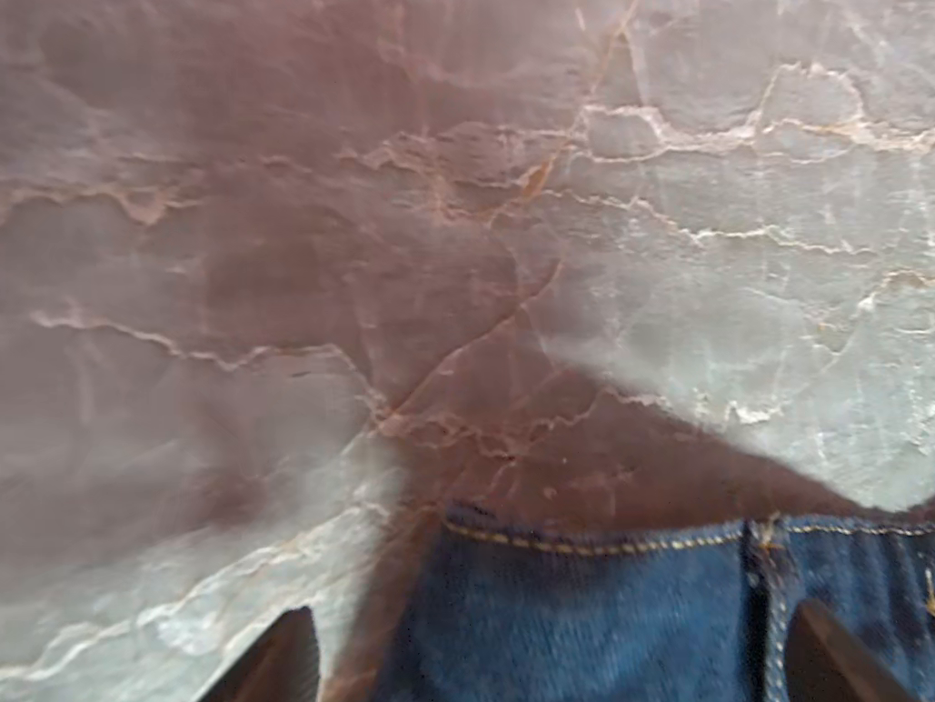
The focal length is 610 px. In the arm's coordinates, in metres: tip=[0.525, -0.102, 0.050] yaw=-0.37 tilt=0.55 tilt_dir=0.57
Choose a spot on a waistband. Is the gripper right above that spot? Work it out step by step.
Waistband: pixel (572, 681)
Where the gripper would land: (535, 623)
Error right in the picture ≈ 0.006 m
Error up in the picture ≈ -0.010 m
Picture right, in the arm's axes = (cos(yaw), sin(yaw)) = (cos(-0.37), sin(-0.37)) = (0.932, -0.362)
Picture up, in the arm's axes = (-sin(yaw), cos(yaw)) = (0.362, 0.932)
Move = error right × picture right + error up × picture up = 0.006 × (0.932, -0.362) + (-0.010) × (0.362, 0.932) = (0.002, -0.011) m
Target = tip + move = (0.525, -0.102) + (0.002, -0.011) = (0.527, -0.113) m
Length of the move = √(0.002² + (-0.011)²) = 0.011 m
Lined up (within 0.02 m)? 0.011 < 0.02, so yes
